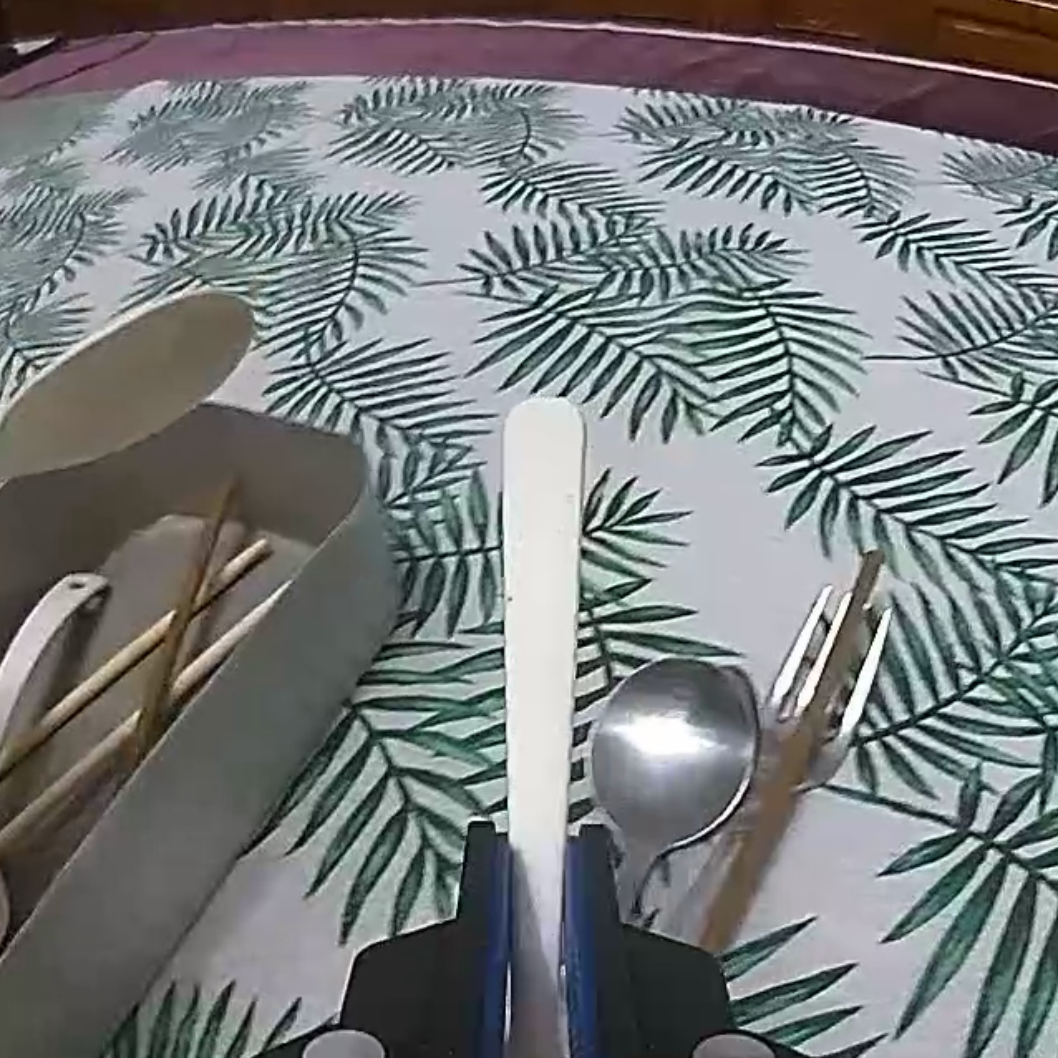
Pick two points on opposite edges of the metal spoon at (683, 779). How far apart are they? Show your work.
Physical size ≈ 4.2 cm
Opposite edges: (595, 799), (757, 764)
Size in the image = √((757 - 595)² + (799 - 764)²) = 166 px
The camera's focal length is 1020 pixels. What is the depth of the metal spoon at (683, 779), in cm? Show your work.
Distance = focal length · physical size / size in the image = 1020 · 4.2 / 166 = 25.8 cm
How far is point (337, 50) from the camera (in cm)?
118.5
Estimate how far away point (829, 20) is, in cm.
107.0
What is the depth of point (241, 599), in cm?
32.1
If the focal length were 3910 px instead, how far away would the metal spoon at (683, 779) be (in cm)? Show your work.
Distance = focal length · physical size / size in the image = 3910 · 4.2 / 166 = 98.9 cm
